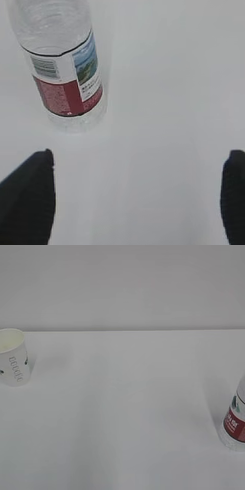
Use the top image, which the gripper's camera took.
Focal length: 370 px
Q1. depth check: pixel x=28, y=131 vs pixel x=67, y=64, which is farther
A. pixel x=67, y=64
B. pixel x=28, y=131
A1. B

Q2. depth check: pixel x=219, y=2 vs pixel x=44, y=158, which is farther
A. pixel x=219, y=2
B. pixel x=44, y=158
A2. A

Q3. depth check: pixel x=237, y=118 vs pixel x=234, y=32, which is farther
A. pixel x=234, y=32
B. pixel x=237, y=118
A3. A

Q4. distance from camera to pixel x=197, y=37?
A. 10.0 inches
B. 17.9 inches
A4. B

